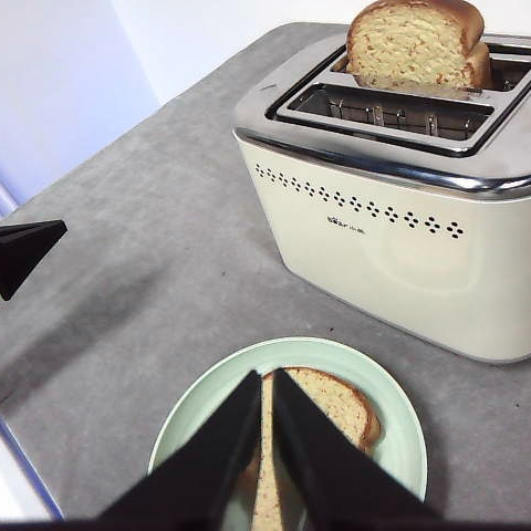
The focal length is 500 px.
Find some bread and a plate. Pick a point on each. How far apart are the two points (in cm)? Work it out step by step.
Bread: at (404, 43), depth ≈ 33.3 cm
Plate: at (399, 450), depth ≈ 34.9 cm
Difference across the image ≈ 27.7 cm
Depth difference = 34.9 - 33.3 = 1.6 cm
Straight-line distance = √(difference across the image² + depth difference²) = √(27.7² + 1.6²) = 27.7 cm
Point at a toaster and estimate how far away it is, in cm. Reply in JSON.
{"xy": [440, 209], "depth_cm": 27.7}
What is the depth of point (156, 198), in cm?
67.4
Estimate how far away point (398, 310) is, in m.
0.381
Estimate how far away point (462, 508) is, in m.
0.316
